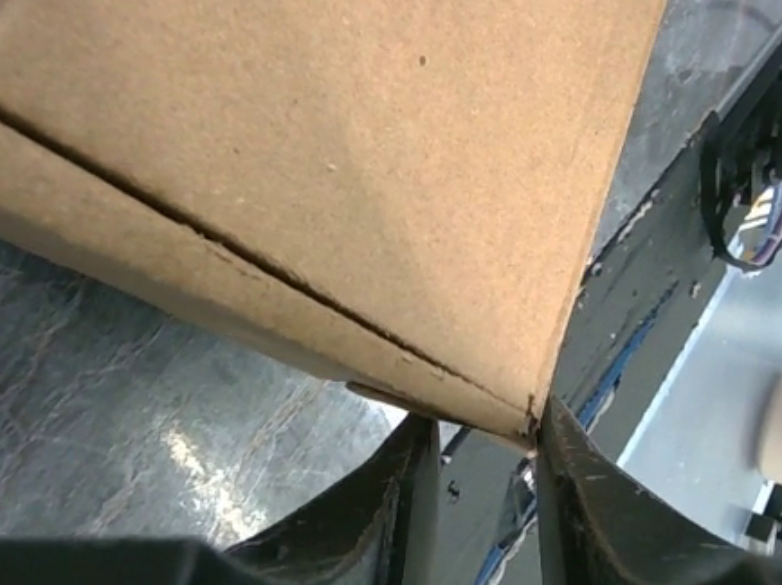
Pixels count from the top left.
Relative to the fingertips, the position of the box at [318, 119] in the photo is higher.
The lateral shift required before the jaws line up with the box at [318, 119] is 17 mm to the left.
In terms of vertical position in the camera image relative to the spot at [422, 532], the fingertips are further up.
